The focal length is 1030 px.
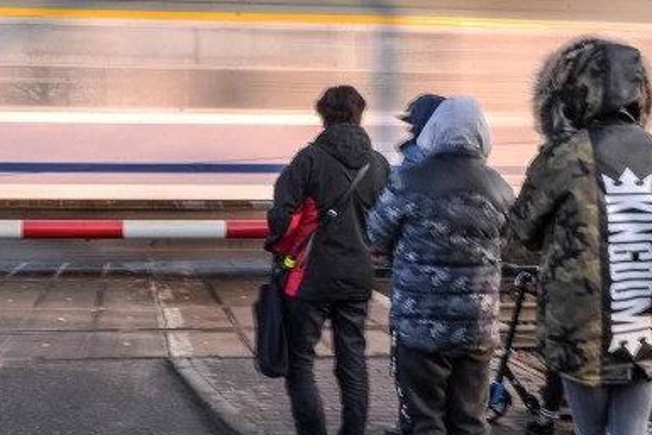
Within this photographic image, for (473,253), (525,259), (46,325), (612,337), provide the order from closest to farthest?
(612,337), (473,253), (525,259), (46,325)

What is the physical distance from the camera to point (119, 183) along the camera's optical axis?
10687 mm

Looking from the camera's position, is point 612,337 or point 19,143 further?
point 19,143

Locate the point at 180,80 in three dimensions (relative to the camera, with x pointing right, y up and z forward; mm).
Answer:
(-1539, 1448, 10726)

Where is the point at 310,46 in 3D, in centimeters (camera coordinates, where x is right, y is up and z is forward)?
(-17, 183, 1099)

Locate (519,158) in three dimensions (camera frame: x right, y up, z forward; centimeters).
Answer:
(208, 65, 1138)

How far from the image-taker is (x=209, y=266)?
492 inches

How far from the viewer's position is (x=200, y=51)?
10.8 meters

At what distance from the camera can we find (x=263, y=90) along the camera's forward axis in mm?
10879

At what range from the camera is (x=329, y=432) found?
5151 mm

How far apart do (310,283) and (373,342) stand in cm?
341

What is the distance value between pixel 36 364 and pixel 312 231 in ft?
10.1

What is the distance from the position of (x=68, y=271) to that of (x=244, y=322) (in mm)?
3888

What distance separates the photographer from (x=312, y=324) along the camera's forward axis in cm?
441

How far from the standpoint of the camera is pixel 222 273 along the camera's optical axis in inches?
463

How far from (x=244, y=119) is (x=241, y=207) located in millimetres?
969

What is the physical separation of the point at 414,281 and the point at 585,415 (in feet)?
2.54

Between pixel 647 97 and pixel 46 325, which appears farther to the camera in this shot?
pixel 46 325

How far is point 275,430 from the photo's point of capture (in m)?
5.14

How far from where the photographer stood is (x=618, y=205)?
127 inches

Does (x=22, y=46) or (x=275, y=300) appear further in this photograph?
(x=22, y=46)

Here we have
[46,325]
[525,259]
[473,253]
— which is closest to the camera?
[473,253]

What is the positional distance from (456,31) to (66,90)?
13.9 ft
